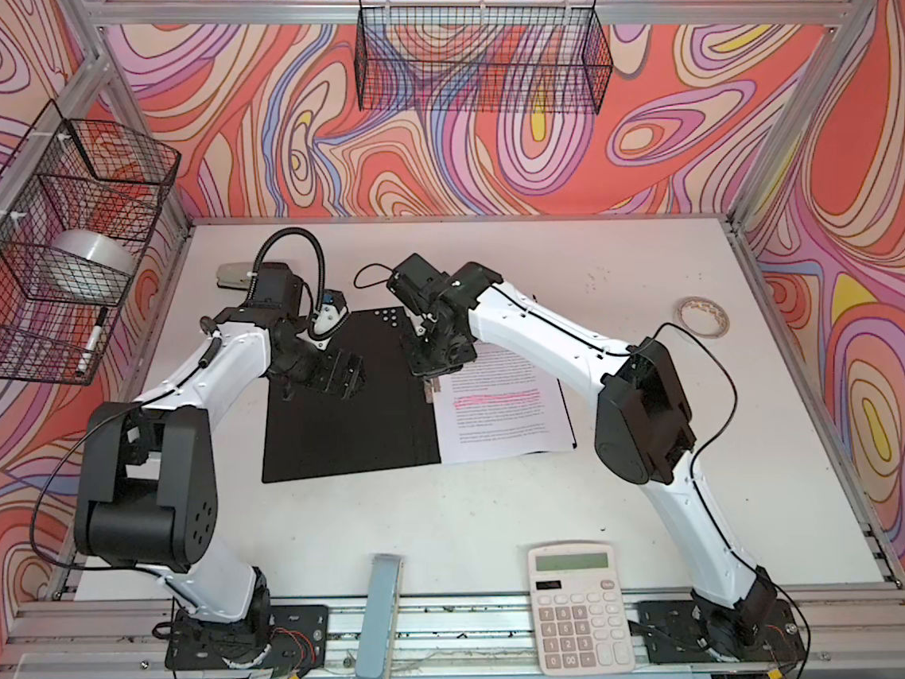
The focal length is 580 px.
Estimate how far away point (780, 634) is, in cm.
74.3
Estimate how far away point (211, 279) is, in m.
1.119
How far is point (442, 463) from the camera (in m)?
0.892
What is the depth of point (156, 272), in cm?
118.1
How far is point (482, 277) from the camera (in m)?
0.697
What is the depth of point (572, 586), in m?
0.766
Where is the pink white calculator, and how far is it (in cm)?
(583, 626), 73.7 cm
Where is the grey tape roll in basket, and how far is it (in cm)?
(118, 258), 75.0 cm
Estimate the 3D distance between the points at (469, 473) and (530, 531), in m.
0.121
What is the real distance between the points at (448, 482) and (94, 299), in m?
0.557
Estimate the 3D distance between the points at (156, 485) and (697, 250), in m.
1.078
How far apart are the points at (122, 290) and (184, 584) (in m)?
0.385
